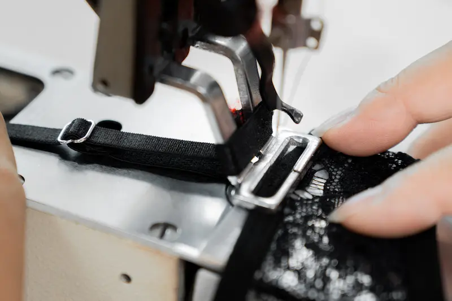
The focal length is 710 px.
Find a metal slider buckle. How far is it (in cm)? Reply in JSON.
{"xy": [266, 165], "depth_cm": 17.2}
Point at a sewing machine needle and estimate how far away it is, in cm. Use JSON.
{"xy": [282, 86], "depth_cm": 16.9}
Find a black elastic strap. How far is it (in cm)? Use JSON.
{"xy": [156, 145], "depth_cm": 17.9}
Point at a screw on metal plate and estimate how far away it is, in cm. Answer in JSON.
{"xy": [164, 231], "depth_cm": 16.2}
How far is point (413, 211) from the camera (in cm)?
15.3
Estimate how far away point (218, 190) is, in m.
0.17
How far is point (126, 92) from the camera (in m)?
0.16
